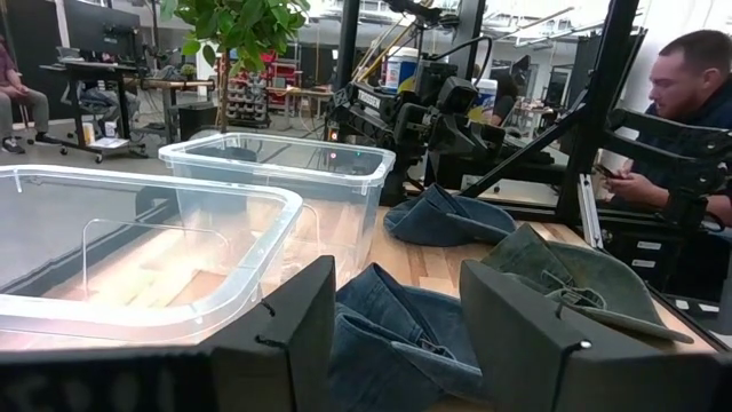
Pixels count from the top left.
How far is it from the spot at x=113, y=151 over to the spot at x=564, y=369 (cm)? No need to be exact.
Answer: About 366 centimetres
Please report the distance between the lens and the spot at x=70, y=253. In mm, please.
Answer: About 349 millimetres
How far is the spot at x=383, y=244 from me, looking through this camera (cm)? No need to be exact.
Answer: About 55 centimetres
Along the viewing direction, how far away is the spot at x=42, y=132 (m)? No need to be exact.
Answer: About 3.16 metres
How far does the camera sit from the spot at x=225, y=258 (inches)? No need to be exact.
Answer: About 16 inches
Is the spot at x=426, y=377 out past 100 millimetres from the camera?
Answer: Yep
